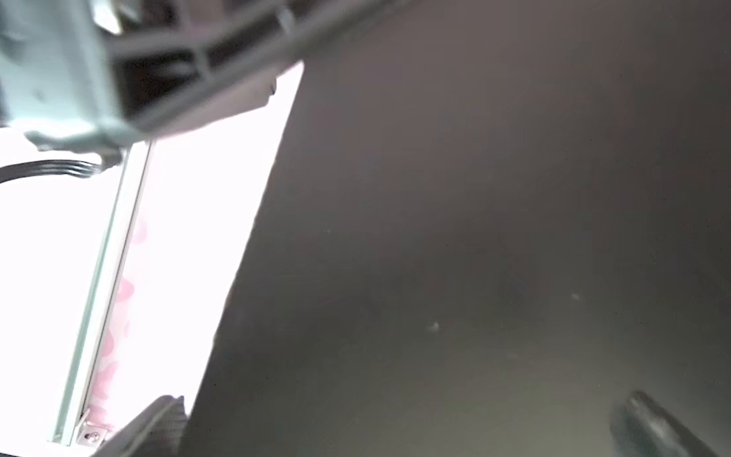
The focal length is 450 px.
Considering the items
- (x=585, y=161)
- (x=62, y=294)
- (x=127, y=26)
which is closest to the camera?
(x=127, y=26)

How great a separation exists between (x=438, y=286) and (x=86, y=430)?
0.660 m

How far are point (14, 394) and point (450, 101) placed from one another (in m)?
0.702

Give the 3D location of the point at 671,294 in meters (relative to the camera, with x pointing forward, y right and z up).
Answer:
(0.119, 0.084, -0.017)

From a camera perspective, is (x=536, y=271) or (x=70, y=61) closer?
(x=70, y=61)

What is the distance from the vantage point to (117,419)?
0.638 metres

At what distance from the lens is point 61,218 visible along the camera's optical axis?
1.674ft

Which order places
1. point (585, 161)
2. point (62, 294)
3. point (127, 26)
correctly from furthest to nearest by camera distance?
point (62, 294)
point (585, 161)
point (127, 26)

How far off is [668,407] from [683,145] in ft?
0.236

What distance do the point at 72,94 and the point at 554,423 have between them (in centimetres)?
13.5

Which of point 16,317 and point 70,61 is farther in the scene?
point 16,317

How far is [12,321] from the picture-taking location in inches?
22.03

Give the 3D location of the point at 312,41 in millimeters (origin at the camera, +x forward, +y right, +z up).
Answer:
(79, -10, 32)

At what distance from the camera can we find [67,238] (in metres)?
0.519

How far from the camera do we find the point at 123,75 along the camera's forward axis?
3.06 inches

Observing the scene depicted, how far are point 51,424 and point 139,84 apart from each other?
0.665 meters

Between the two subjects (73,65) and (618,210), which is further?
(618,210)

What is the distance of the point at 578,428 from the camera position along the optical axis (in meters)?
0.128

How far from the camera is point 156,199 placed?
51.4 cm

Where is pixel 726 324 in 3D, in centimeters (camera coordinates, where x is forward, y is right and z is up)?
(12.4, 10.4, -2.5)

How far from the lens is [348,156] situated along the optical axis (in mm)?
99

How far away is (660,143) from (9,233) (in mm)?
616

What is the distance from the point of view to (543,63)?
9.1 centimetres
